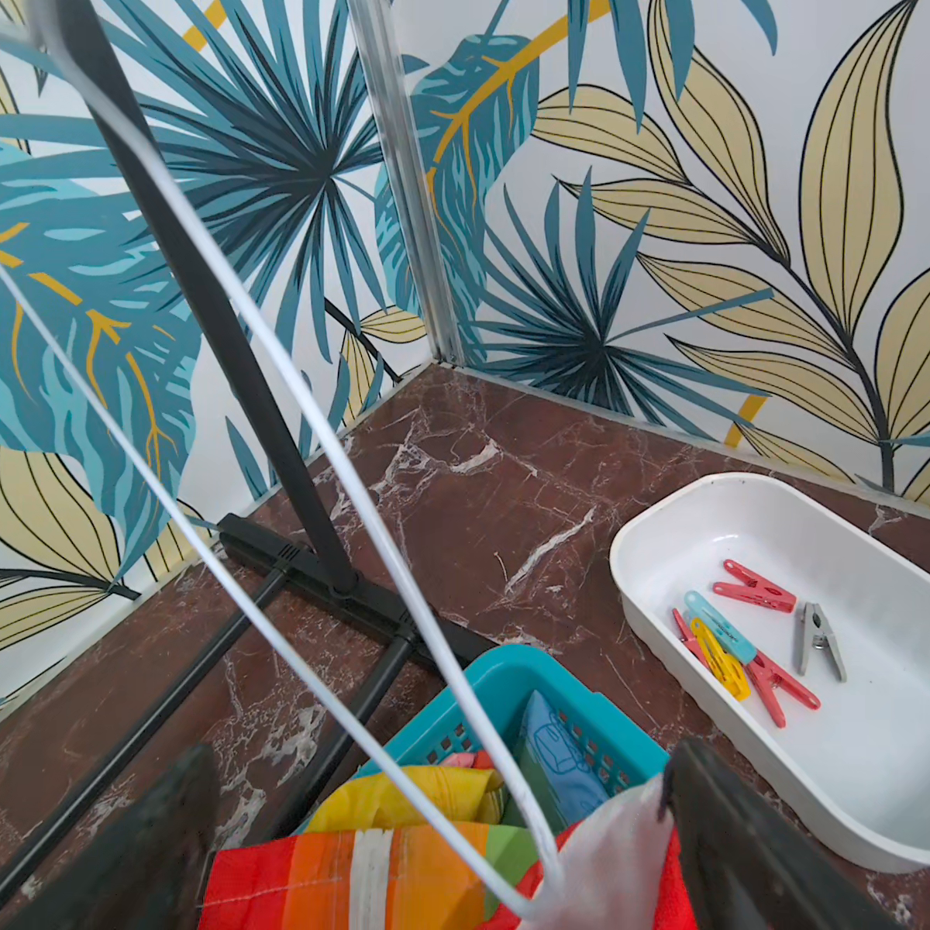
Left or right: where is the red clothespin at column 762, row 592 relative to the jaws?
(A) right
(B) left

A

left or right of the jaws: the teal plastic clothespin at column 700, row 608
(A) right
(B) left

A

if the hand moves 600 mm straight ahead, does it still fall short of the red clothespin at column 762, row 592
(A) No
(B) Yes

A

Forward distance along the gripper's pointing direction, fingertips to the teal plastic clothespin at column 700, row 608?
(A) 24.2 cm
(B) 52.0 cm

A

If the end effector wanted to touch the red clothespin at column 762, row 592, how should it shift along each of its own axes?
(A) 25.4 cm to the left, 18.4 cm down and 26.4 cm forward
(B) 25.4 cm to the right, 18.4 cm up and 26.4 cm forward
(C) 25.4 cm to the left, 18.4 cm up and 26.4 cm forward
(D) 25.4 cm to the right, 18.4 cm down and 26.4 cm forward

D

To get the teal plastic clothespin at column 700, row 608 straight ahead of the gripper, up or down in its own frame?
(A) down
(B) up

A

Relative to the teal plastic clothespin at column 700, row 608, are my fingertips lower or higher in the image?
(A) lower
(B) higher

A

